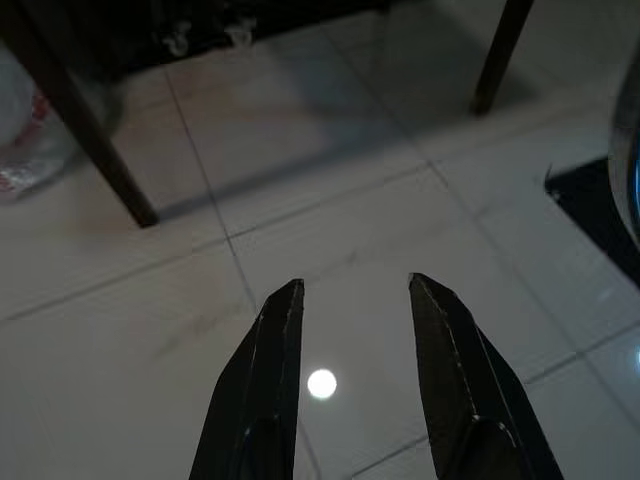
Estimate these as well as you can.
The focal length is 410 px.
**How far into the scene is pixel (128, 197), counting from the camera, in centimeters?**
85.5 cm.

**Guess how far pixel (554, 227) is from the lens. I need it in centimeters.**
90.8 cm.

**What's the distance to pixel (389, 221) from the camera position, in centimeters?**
92.2 cm.

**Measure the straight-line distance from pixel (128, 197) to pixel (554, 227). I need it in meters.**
0.927 m.

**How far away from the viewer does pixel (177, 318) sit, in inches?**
32.5 in.

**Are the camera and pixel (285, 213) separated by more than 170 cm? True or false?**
False.

